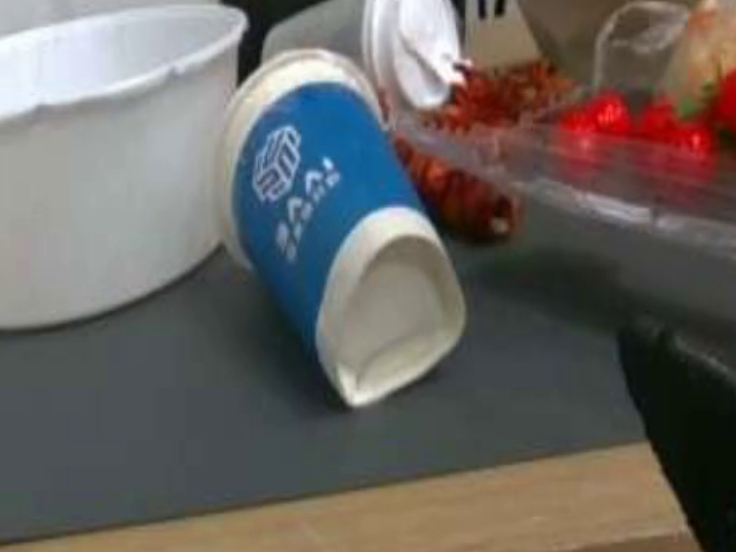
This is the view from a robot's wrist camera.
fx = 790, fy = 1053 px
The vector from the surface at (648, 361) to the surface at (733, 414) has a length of 0.02 m.
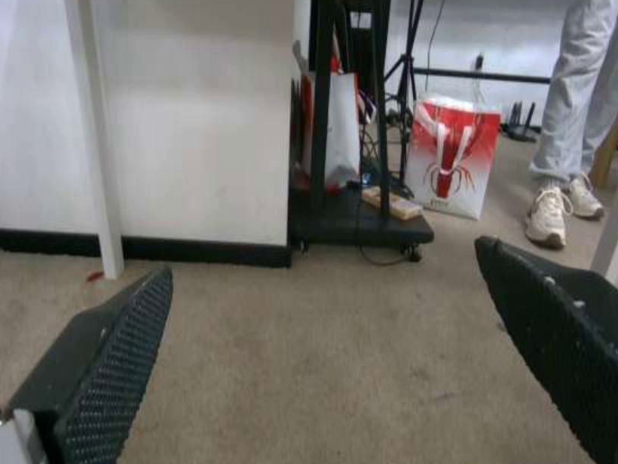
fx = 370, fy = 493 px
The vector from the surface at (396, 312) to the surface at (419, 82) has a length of 2.28 m.
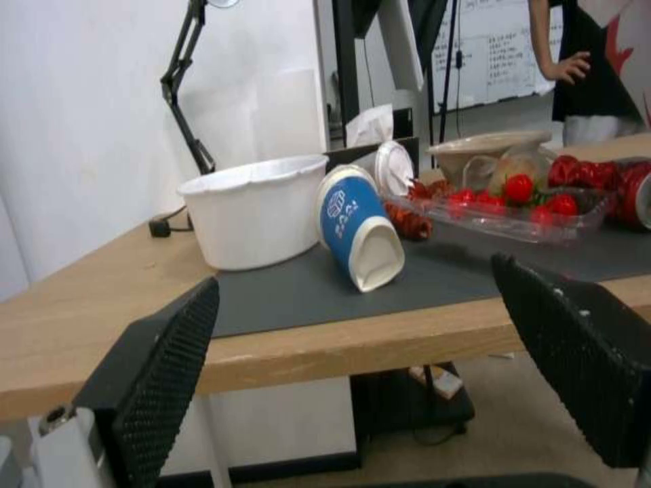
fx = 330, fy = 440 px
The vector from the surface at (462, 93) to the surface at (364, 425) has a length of 2.10 m.
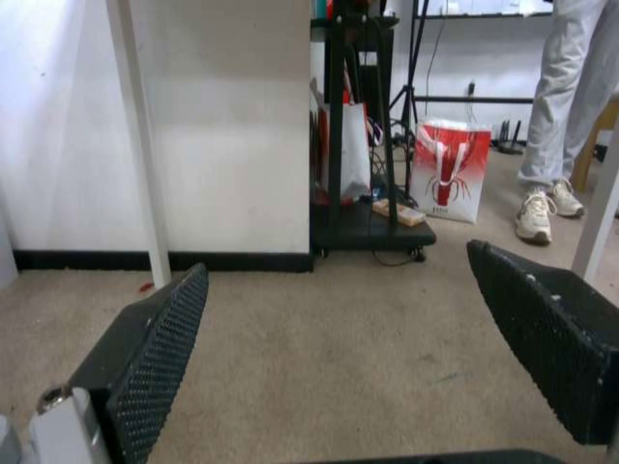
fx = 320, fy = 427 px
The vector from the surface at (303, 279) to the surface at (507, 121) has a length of 2.69 m.
